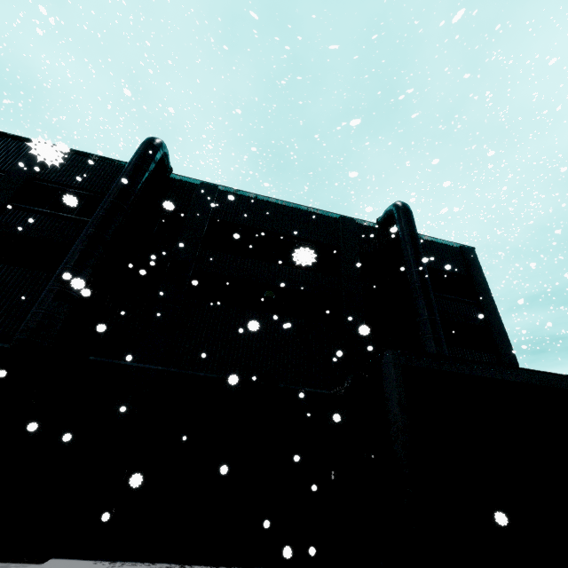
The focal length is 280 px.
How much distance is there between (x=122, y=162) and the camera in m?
14.7

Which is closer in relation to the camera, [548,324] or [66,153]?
[548,324]

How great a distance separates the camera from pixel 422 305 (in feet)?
40.0

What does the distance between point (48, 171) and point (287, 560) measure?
1829cm

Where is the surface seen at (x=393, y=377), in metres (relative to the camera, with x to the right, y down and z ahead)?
(1.46, 1.25, 3.79)

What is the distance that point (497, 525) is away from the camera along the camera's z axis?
3.08 m

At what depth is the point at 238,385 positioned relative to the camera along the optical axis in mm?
10391

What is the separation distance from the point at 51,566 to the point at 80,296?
682cm

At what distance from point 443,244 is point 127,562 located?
19787 millimetres

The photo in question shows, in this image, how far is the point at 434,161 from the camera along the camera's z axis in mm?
6855

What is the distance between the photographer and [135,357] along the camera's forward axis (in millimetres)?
9898

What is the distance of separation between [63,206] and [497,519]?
55.2 feet

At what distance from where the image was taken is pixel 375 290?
14352 mm

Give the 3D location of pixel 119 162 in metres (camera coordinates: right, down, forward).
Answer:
(-8.53, -6.28, 14.72)

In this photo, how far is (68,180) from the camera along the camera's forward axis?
13539mm

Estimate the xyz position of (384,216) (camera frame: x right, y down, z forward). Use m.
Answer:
(6.07, -4.09, 17.12)

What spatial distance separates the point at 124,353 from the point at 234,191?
9.85 meters

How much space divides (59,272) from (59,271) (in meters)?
0.13

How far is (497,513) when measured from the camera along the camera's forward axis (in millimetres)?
3047
